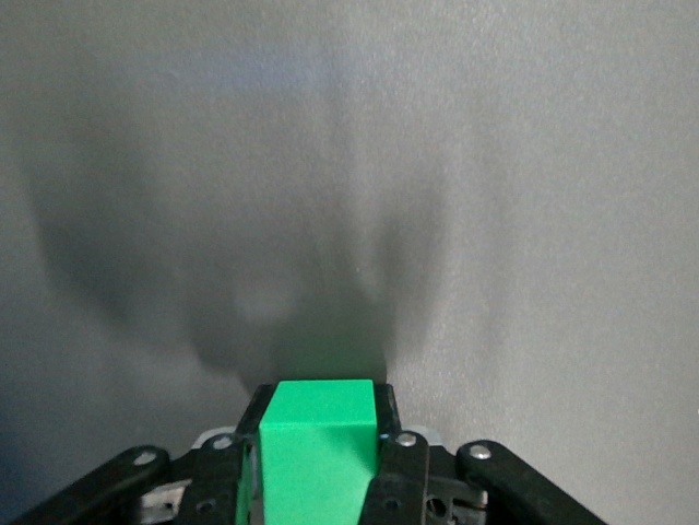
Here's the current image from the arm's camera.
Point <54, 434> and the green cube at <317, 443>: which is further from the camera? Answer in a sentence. From the camera's viewpoint, the farther of point <54, 434> and the green cube at <317, 443> is point <54, 434>.
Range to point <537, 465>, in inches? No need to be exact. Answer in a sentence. Point <537, 465> has a depth from the camera of 7 in.
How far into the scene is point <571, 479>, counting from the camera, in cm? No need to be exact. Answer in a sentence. The distance from the camera to point <571, 479> is 17 cm.
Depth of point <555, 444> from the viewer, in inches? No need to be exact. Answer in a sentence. From the viewpoint of this photo, point <555, 444> is 7 in away.
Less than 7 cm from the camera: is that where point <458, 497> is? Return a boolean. false
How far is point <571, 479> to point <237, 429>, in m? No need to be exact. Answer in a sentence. Taking depth into account, point <571, 479> and point <237, 429> are 0.14 m apart.
